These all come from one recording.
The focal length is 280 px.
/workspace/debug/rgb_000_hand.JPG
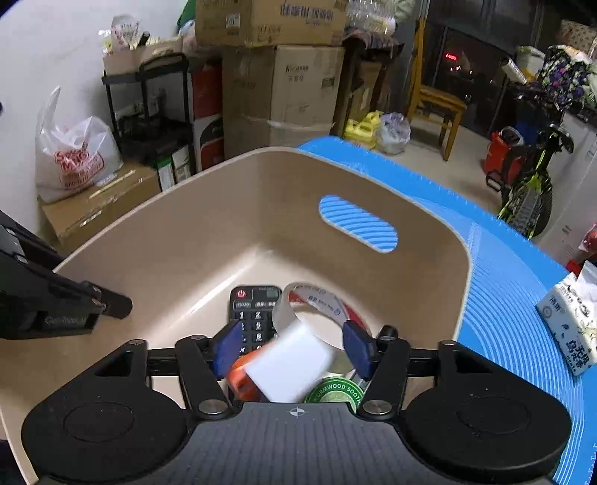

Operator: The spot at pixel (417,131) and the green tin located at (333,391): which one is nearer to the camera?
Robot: The nearer one is the green tin located at (333,391).
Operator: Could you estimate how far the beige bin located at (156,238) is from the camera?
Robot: That's 19.9 centimeters.
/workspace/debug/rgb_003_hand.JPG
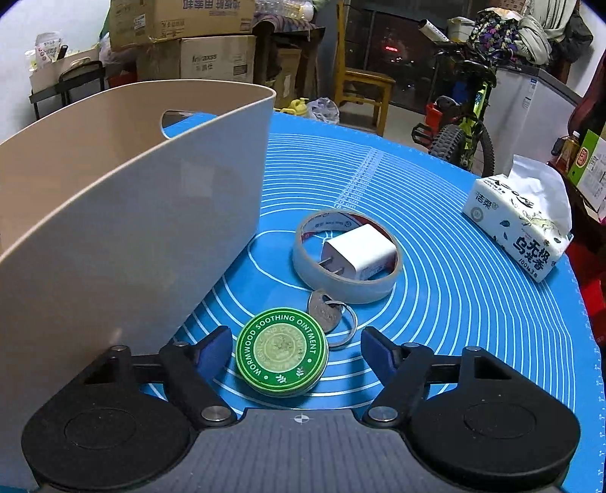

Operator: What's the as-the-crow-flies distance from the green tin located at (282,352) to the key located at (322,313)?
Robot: Around 4.9 centimeters, point to point.
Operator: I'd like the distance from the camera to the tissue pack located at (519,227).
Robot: The depth is 24.4 centimeters.
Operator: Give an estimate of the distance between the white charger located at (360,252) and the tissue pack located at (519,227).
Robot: Close to 20.3 centimeters.
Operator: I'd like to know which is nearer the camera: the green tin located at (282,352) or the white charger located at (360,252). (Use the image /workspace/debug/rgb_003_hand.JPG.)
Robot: I'd say the green tin.
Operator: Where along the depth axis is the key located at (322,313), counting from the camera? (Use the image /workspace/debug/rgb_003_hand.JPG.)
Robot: It's 18.5 centimeters away.
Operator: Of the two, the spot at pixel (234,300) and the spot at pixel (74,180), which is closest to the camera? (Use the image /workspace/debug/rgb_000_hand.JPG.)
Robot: Should be the spot at pixel (234,300).
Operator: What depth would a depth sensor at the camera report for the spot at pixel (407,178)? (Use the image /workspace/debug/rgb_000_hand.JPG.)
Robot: About 48.1 centimeters from the camera.
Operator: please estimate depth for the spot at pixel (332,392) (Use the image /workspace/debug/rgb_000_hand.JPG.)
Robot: I'd say 17.7 centimeters.
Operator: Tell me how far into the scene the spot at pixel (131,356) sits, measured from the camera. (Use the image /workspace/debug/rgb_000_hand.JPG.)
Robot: That's 7.6 centimeters.
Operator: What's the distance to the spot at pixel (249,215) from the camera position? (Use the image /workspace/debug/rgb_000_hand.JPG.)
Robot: Somewhere near 27.9 centimeters.
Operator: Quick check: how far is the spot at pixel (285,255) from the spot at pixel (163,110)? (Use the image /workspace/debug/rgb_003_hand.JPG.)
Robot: That's roughly 18.5 centimeters.
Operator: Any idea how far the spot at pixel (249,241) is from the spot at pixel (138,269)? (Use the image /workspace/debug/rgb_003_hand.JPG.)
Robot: Estimated: 13.9 centimeters.
